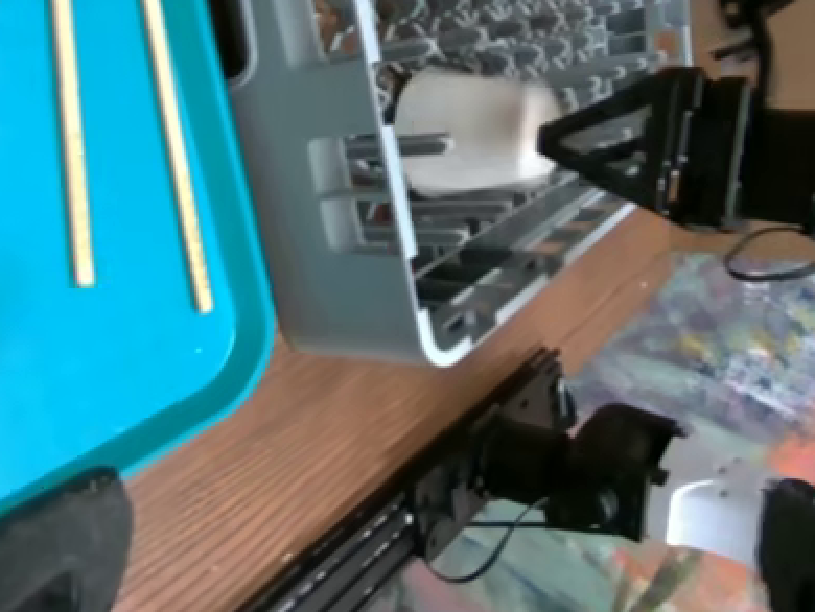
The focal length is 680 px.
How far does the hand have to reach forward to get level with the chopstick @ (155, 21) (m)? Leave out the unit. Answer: 0.267
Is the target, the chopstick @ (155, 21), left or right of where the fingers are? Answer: left
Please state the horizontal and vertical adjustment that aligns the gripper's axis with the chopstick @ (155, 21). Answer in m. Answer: 0.138 to the left and 0.035 up
